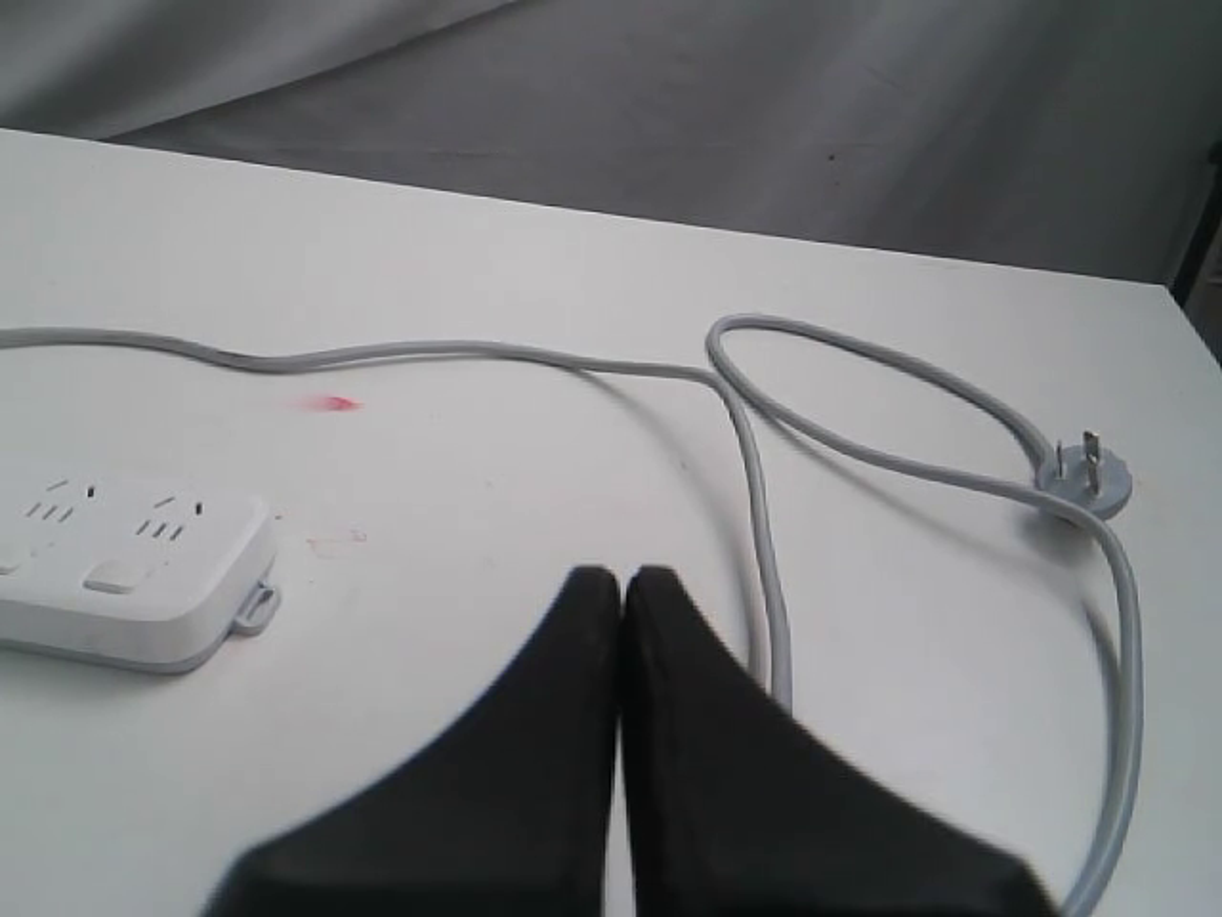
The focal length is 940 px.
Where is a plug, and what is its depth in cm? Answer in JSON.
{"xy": [1089, 476], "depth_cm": 42.5}
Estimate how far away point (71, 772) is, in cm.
29.4
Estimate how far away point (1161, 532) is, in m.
0.437
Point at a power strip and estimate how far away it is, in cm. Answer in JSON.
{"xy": [125, 572], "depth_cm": 32.7}
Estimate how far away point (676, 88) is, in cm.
116.6
